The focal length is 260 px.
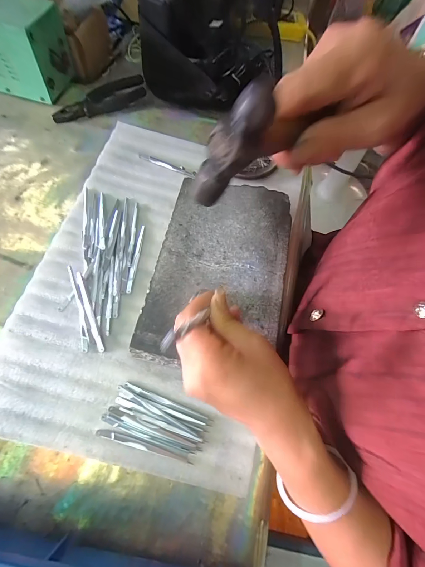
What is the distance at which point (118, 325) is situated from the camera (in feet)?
1.054

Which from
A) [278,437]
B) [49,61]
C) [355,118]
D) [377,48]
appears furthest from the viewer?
[49,61]

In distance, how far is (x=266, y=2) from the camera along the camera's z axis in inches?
21.49

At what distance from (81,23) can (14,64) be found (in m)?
0.137

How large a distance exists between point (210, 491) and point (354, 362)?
211 mm

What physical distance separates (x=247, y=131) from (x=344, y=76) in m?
0.072

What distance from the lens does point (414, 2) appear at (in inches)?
41.68

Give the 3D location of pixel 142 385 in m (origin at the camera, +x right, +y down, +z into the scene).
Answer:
(-0.082, 0.120, 0.301)

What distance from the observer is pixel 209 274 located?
0.978 feet

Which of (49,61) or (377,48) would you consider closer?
(377,48)

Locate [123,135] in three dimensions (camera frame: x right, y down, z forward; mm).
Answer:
(-149, -249, 432)

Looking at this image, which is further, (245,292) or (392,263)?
(245,292)

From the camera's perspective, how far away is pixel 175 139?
1.420 feet

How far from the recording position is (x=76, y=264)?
13.43 inches

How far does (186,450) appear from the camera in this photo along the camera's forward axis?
281 mm

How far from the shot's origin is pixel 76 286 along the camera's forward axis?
0.323 m

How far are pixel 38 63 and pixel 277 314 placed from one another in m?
0.513

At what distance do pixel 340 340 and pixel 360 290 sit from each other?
0.144 feet

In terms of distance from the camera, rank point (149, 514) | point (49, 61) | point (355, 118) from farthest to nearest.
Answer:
point (49, 61) > point (149, 514) > point (355, 118)

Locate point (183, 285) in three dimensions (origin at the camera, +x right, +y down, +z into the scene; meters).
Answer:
(-0.032, 0.002, 0.290)

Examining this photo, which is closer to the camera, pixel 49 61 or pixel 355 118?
pixel 355 118

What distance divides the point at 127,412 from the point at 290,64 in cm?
84.3

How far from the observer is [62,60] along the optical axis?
43.7 centimetres
